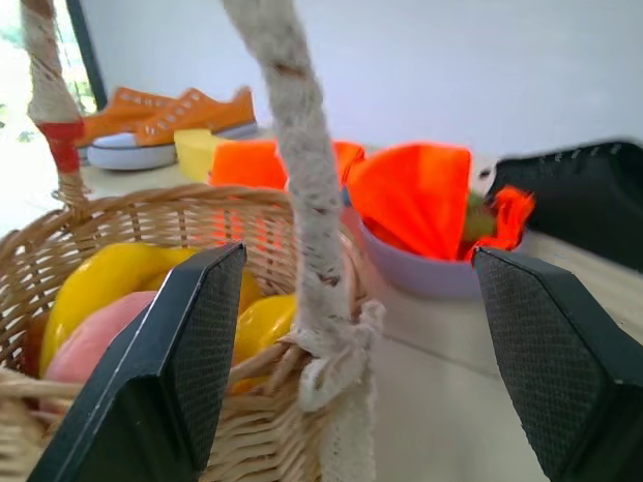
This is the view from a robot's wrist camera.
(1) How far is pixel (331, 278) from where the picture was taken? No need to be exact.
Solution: 124 millimetres.
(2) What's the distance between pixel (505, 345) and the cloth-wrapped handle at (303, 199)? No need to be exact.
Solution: 63 millimetres.
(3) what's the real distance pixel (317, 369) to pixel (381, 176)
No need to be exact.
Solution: 218 millimetres.
